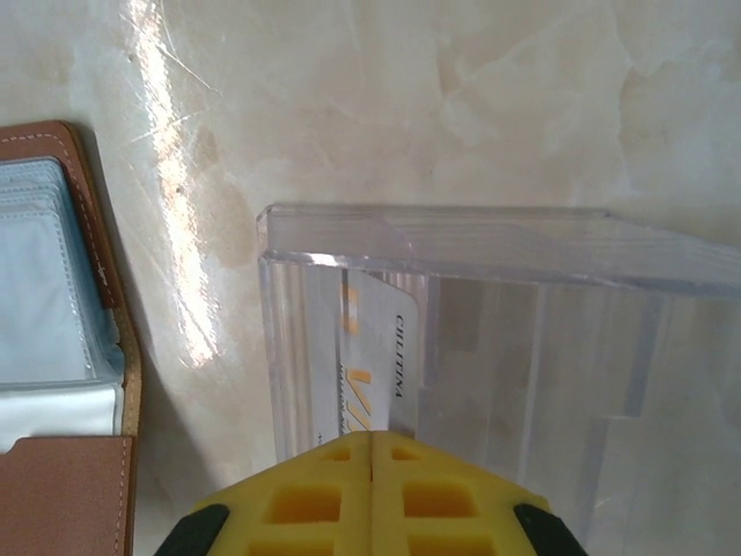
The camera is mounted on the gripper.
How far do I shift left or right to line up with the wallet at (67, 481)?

About 4 inches to the left.

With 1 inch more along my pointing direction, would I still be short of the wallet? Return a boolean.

true

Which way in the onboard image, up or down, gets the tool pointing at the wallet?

It has to go down to point at the wallet.

